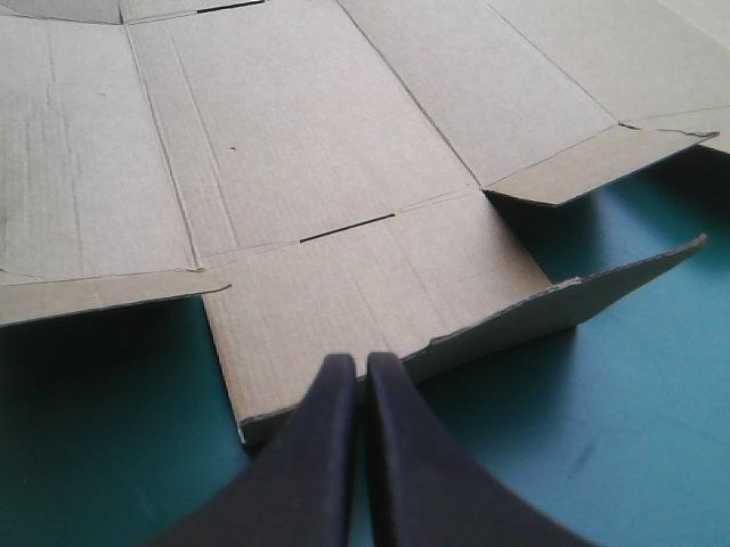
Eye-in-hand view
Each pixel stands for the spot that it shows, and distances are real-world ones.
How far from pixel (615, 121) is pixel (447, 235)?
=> 16.4 cm.
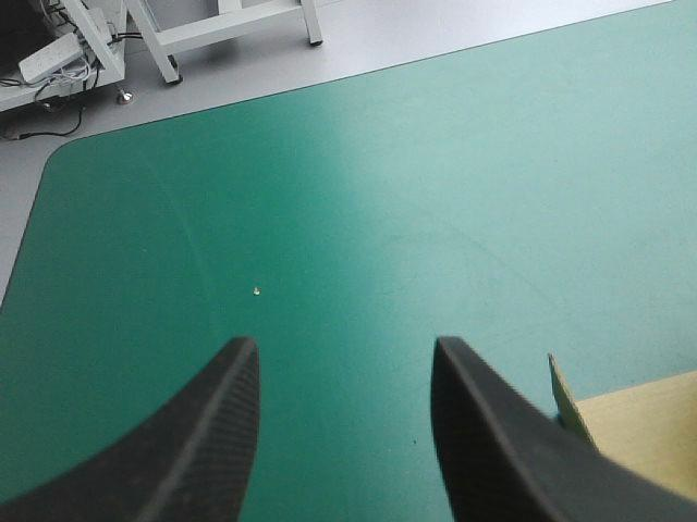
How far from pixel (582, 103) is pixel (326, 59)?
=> 163.4 cm.
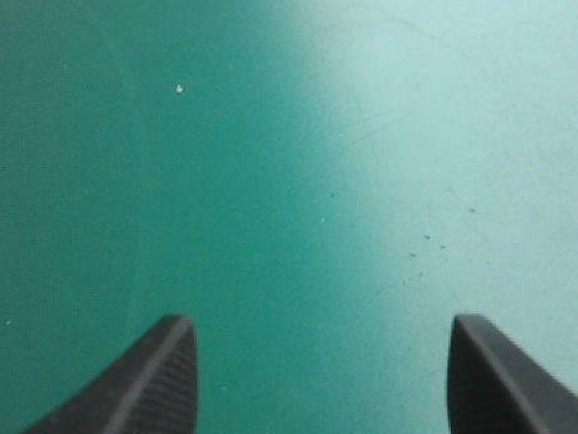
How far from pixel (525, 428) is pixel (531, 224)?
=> 27.2 cm.
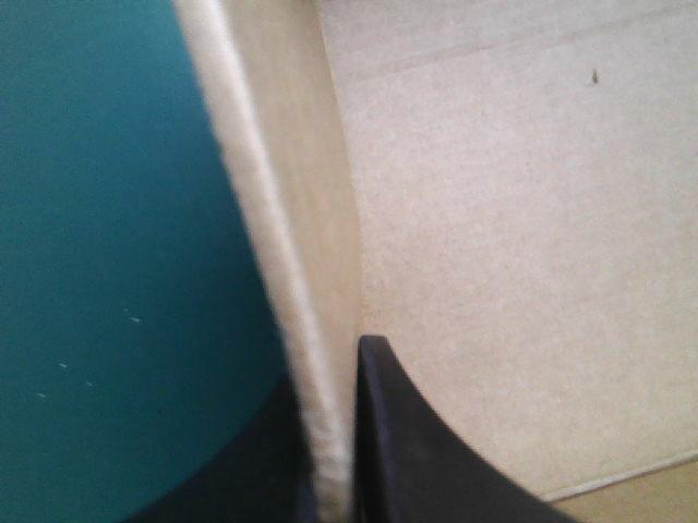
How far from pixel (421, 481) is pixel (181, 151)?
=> 13.9 cm.
